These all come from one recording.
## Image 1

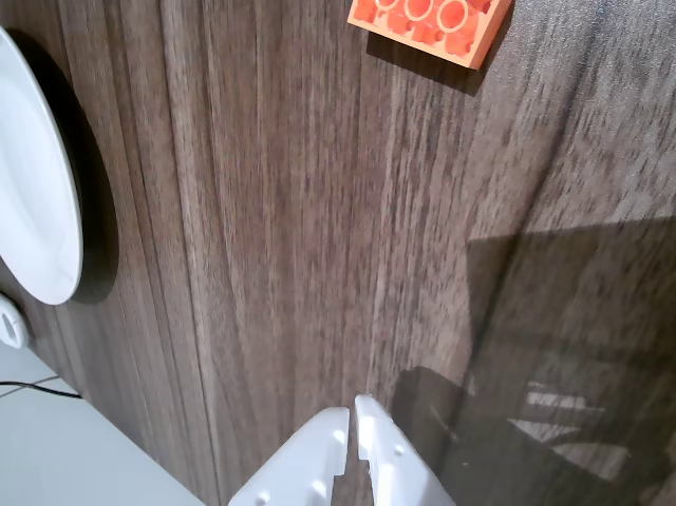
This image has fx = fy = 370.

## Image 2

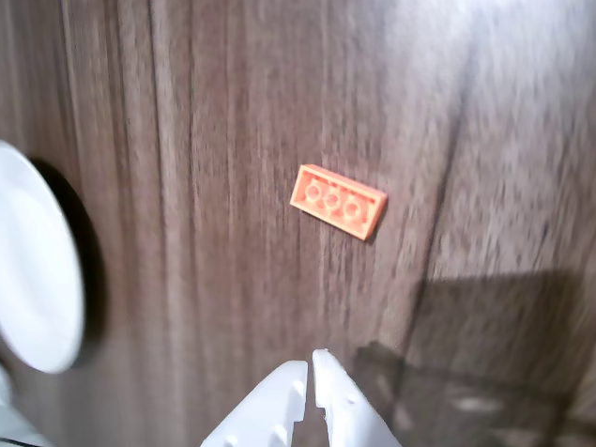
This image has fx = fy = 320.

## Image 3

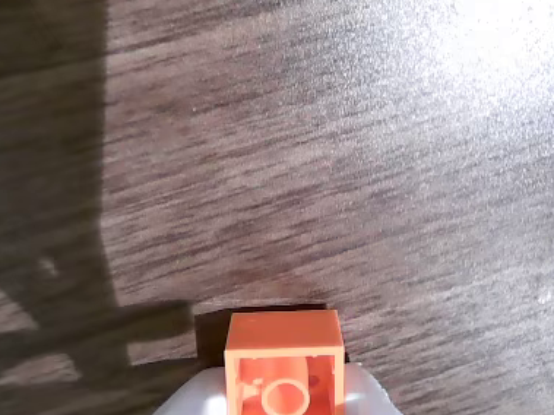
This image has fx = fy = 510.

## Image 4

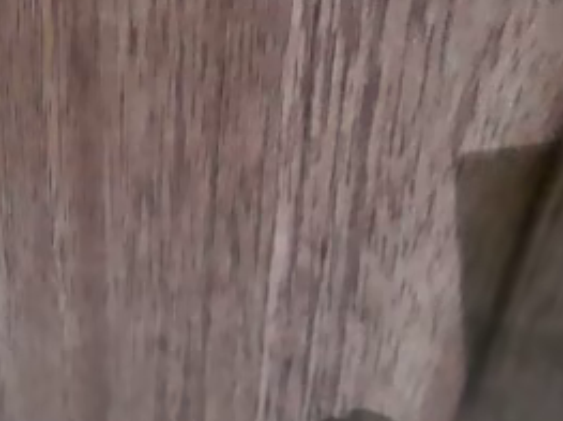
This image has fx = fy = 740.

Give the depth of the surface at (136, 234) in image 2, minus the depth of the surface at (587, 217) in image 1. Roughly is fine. 13cm
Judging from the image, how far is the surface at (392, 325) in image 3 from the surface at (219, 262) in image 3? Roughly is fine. Around 3cm
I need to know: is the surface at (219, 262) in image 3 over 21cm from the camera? No
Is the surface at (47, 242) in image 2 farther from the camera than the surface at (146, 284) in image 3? Yes
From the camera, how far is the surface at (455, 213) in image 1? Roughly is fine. Around 11cm
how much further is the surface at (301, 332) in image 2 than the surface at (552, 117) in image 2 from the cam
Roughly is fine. Around 6cm
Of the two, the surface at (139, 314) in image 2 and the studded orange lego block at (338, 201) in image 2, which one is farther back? The surface at (139, 314) in image 2
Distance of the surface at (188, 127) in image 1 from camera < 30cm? Yes
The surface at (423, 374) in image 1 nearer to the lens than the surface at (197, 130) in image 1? Yes
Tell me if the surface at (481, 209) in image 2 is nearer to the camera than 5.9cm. No
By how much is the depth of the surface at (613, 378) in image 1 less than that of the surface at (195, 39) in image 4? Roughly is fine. 3cm
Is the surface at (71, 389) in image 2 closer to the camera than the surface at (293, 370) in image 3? No
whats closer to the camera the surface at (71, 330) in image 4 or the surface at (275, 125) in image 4 The surface at (275, 125) in image 4
